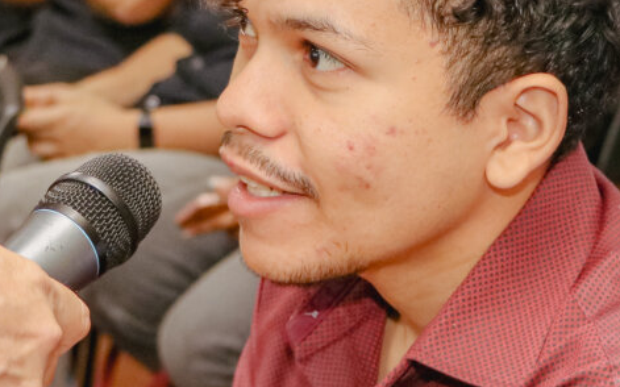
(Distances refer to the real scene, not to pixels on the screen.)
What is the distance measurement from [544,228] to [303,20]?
0.94ft

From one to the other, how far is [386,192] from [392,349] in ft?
0.76

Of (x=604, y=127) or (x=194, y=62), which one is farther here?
(x=194, y=62)

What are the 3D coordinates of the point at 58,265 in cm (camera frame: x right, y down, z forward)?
(-22, 6, 110)

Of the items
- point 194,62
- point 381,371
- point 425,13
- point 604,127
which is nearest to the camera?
point 425,13

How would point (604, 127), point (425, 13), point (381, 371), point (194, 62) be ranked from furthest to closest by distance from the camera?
1. point (194, 62)
2. point (604, 127)
3. point (381, 371)
4. point (425, 13)

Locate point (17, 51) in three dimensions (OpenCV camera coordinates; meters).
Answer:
(-0.74, -0.36, 3.19)

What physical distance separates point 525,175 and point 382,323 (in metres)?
0.23

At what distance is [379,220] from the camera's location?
3.74 ft

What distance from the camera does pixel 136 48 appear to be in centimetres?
292

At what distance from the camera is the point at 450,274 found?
3.97ft

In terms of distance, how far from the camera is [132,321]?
2420mm

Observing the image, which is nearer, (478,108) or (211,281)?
(478,108)

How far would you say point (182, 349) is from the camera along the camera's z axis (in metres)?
2.22

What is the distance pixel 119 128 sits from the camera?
261 centimetres

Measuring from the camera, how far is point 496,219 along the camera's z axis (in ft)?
3.92

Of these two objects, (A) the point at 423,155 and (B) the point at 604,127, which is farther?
(B) the point at 604,127

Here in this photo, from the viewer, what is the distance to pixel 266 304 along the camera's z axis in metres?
1.34

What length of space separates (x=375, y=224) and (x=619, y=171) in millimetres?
1220

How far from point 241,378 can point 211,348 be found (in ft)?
2.81

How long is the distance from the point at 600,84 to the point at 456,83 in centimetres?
18

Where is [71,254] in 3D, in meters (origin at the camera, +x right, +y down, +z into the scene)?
(-0.21, 0.05, 1.10)

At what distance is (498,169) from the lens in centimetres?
114
